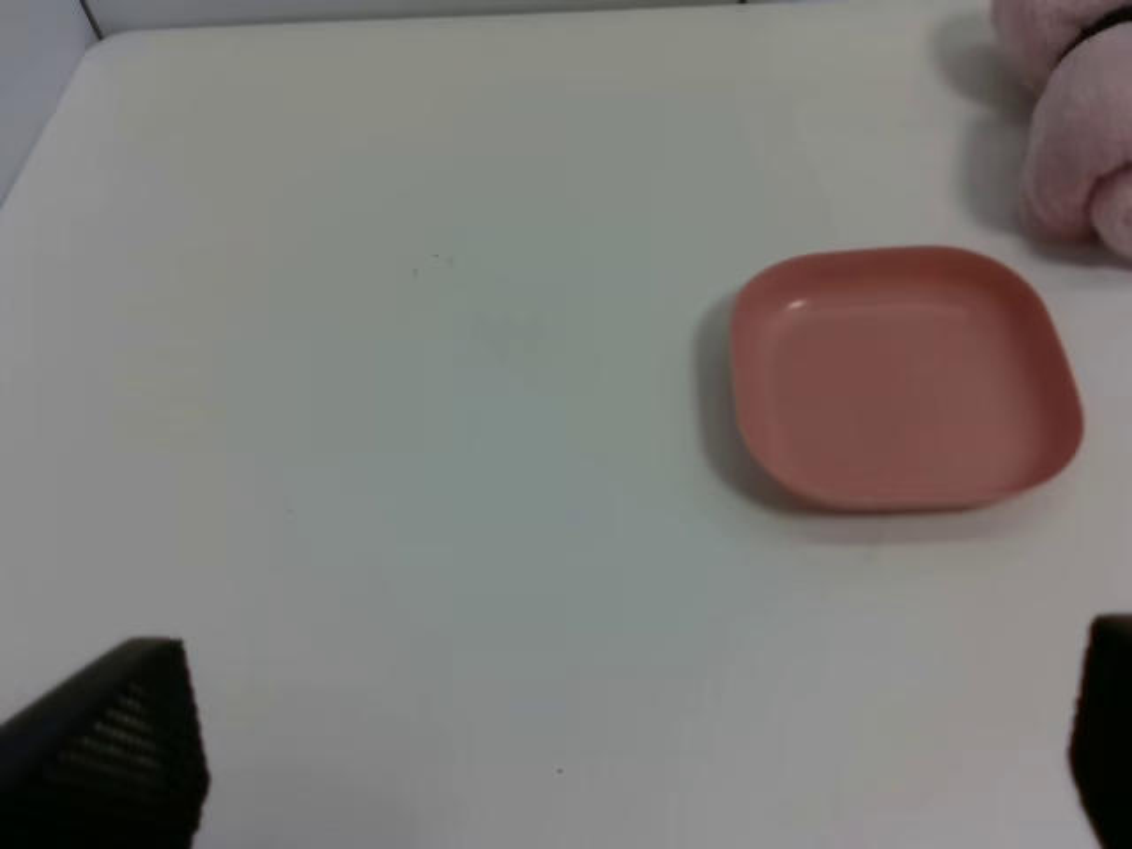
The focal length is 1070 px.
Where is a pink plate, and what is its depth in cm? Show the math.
Pixel: (902, 375)
Edge pixels: (735, 391), (1069, 368)
Apparent size = √((1069 − 735)² + (391 − 368)²) = 335 px
True size ≈ 13.3 cm
Distance = focal length × true size / apparent size = 1070 × 13.3 / 335 = 42.5 cm
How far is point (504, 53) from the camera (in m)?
0.634
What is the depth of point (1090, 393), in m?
0.448
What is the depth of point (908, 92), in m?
0.585
